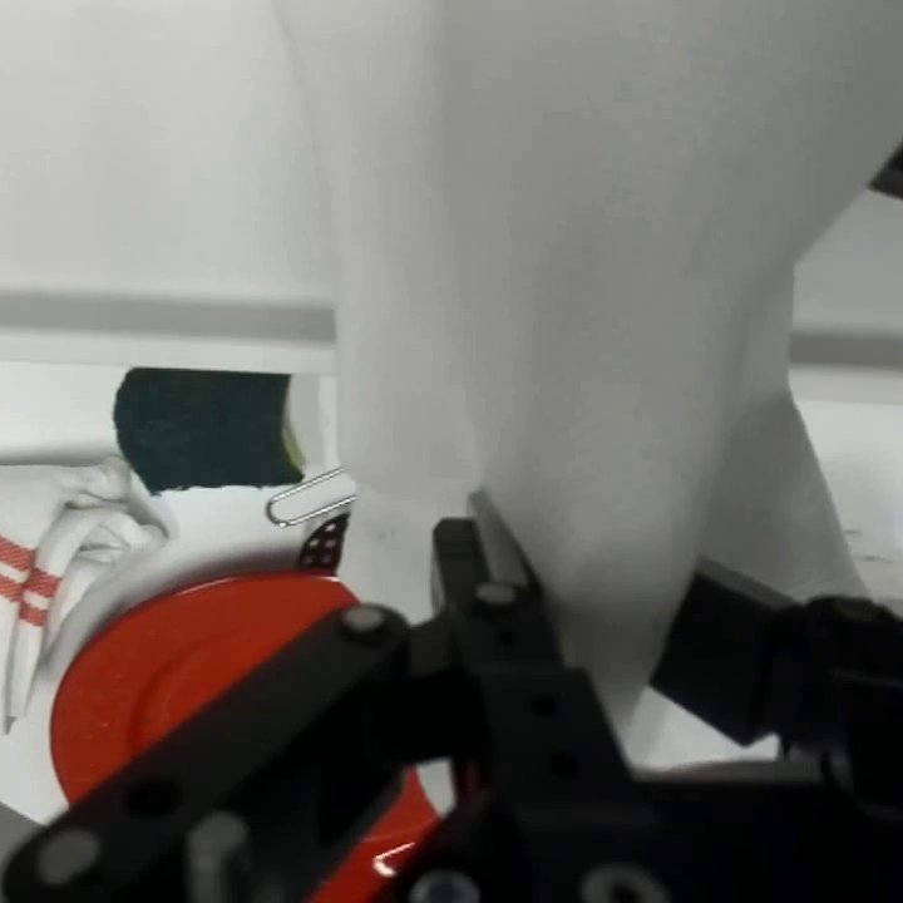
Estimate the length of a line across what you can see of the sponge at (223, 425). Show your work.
Actual size ≈ 6.9 cm
Opposite edges: (117, 432), (289, 422)
Size in the image = √((289 − 117)² + (432 − 422)²) = 172 px
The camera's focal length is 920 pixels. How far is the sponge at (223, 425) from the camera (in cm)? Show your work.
Depth = focal length × actual size ÷ size in the image = 920 × 6.9 ÷ 172 = 36.9 cm
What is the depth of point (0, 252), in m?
0.325
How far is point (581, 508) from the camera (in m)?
0.133
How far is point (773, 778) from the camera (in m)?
0.094
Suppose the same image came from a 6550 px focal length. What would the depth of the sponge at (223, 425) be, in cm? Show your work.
Depth = focal length × actual size ÷ size in the image = 6550 × 6.9 ÷ 172 = 262.8 cm
